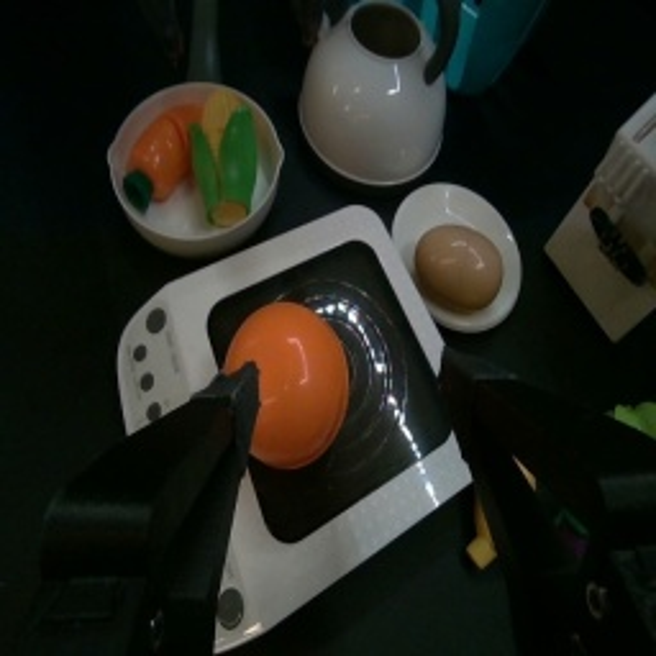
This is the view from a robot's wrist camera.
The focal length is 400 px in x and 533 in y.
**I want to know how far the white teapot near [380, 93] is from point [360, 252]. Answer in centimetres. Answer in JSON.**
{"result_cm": 10.0}

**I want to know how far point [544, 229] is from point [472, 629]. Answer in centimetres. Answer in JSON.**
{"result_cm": 24.7}

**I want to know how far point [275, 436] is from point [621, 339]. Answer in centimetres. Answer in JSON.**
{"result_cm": 27.7}

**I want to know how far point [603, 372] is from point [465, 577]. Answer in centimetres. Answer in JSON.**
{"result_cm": 15.8}

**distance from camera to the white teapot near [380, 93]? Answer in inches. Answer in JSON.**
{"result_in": 12.2}

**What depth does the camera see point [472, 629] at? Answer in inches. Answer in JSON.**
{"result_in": 8.9}

